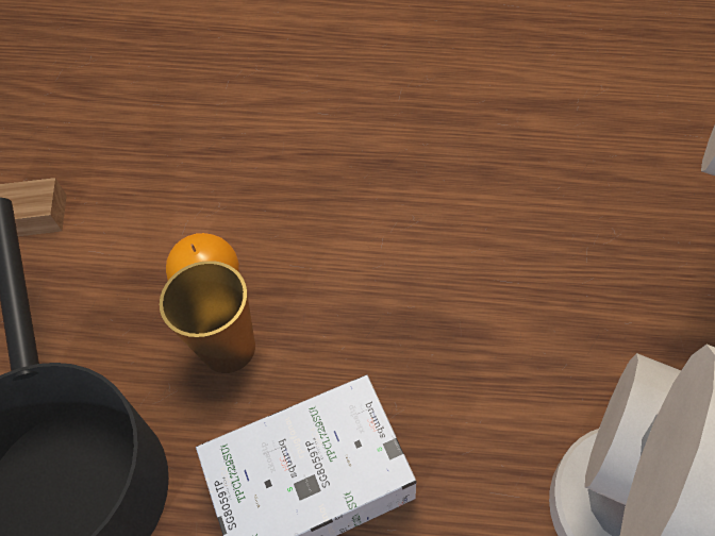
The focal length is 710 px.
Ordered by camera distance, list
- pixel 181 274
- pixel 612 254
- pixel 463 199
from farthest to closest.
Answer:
pixel 463 199 > pixel 612 254 > pixel 181 274

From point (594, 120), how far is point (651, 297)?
24.5 cm

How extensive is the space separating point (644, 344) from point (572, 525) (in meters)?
0.209

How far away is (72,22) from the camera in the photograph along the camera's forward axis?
3.216 feet

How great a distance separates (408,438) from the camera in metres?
0.652

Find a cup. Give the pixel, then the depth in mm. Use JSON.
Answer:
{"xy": [208, 310], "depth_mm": 691}

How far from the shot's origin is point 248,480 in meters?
0.580

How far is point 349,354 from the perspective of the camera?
700 mm

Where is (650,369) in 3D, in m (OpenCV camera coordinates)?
(0.192, 0.067, 0.454)

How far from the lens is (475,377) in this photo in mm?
679

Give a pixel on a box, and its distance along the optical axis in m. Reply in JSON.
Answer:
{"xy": [309, 467], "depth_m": 0.582}

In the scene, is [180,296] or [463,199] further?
[463,199]

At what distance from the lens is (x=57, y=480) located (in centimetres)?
64.9

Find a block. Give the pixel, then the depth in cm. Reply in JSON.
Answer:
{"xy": [35, 205], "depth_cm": 77.9}

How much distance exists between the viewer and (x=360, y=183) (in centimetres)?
81.0

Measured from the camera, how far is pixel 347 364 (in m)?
0.694

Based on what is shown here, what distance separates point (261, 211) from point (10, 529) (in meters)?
0.387

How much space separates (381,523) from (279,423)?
0.126 m

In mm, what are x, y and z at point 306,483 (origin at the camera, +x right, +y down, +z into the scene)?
(-41, 175, 576)

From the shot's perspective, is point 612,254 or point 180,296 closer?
point 180,296
